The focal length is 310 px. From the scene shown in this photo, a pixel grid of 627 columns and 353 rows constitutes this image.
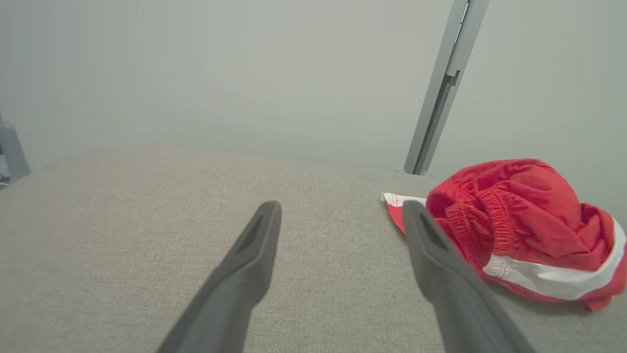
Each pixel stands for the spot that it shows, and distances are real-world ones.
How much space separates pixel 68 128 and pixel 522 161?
2.960ft

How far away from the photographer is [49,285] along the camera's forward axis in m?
0.227

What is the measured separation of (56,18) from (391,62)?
26.41 inches

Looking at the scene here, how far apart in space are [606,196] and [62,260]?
3.811ft

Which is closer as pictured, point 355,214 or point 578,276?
point 578,276

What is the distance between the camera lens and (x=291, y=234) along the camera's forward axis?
29.5 centimetres

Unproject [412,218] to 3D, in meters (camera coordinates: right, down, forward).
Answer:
(0.031, 0.013, 0.093)

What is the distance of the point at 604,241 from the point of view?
8.41 inches

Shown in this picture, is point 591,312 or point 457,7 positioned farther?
point 457,7

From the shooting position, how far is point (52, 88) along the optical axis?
70.5cm

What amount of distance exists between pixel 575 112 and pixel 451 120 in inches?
12.19

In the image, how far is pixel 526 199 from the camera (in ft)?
0.763

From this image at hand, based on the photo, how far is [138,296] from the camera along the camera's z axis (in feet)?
0.736

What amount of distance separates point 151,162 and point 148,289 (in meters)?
0.215

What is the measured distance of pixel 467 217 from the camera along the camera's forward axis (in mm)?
259

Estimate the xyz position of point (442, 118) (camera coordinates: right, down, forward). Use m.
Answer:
(0.312, -0.140, 0.718)

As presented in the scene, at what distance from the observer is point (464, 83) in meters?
0.677

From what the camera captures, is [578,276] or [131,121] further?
[131,121]

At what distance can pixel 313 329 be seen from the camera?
0.211m

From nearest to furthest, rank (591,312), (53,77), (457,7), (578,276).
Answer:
(578,276)
(591,312)
(457,7)
(53,77)

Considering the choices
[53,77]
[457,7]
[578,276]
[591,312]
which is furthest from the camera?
[53,77]

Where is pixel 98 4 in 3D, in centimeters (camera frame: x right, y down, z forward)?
(-40.9, -32.9, 62.2)

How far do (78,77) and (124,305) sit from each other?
2.193 feet
